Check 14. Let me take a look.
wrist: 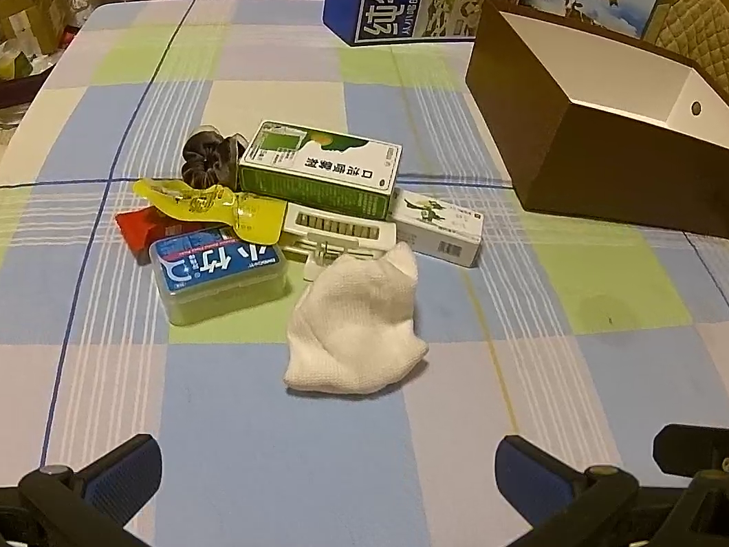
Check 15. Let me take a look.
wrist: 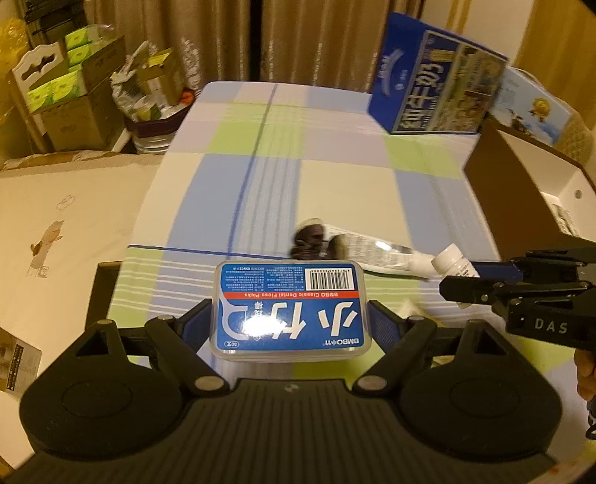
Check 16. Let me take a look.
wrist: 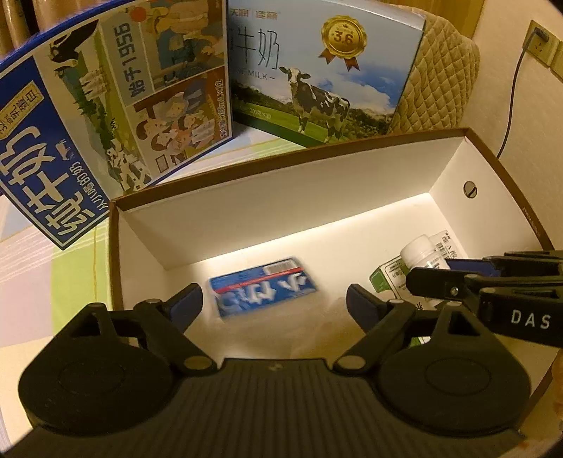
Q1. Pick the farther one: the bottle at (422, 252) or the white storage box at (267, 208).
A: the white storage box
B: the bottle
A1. A

